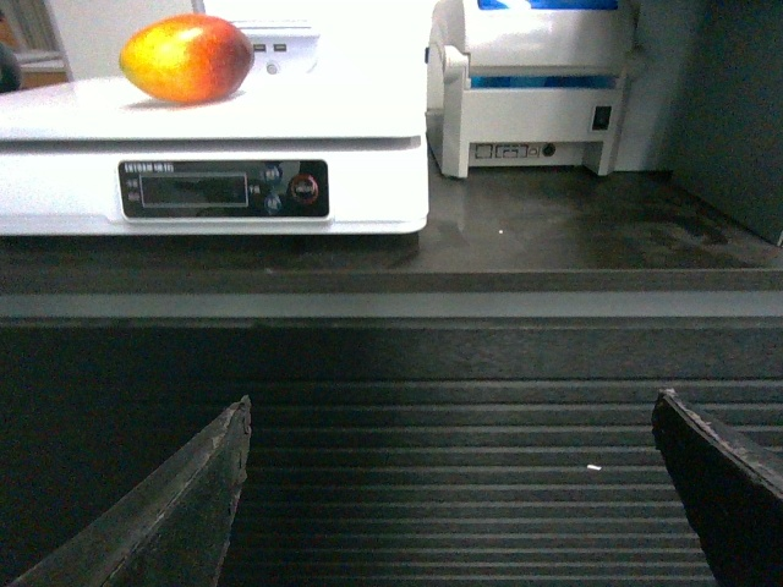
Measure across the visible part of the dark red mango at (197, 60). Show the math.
Physical size: about 8.5 cm
Edges: (126, 43), (247, 73)
Size in pixels = sqrt((247 - 126)^2 + (73 - 43)^2) = 125 px
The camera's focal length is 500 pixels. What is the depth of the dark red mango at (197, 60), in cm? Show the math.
Distance = focal length * physical size / size in pixels = 500 * 8.5 / 125 = 34.0 cm
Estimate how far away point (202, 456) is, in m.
0.083
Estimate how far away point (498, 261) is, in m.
0.332
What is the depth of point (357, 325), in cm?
33.7
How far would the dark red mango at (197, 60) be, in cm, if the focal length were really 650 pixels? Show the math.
Distance = focal length * physical size / size in pixels = 650 * 8.5 / 125 = 44.2 cm
